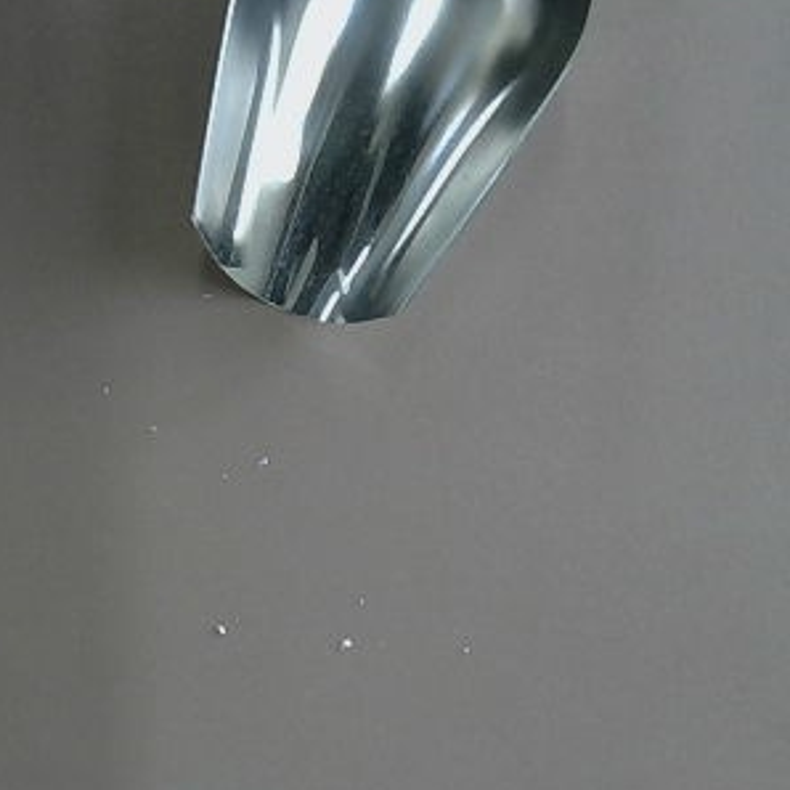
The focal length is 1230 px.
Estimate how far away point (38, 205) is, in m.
0.379
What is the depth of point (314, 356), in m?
0.381
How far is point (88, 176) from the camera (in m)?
0.378
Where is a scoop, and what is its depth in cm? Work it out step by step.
Pixel: (409, 3)
Opposite edges: (229, 18), (547, 98)
Size in the image = sqrt((547 - 229)^2 + (98 - 18)^2) = 328 px
Physical size: about 9.2 cm
Distance = focal length * physical size / size in the image = 1230 * 9.2 / 328 = 34.5 cm
